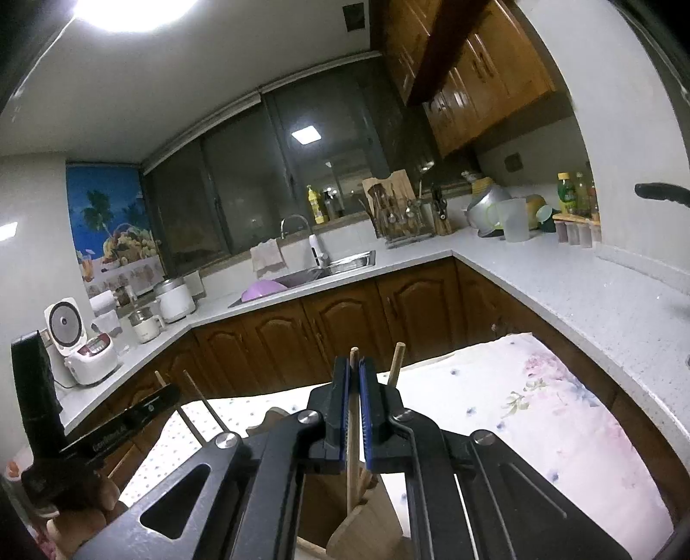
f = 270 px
As far as I can tell, the surface at (501, 150) is 120 cm from the camera.
As far as I can tell, the surface at (205, 177) is 176 cm from the camera.
As far as I can tell, the surface at (359, 160) is 165 cm from the camera.
As far as I can tell, the surface at (456, 198) is 149 cm from the camera.
As far as I can tell, the surface at (184, 122) is 148 cm from the camera.
As far as I can tell, the surface at (521, 388) is 31 cm from the camera.
The camera sees the surface at (223, 116) at a depth of 155 cm.
From the surface at (456, 198) to the surface at (521, 388) it is 145 cm.
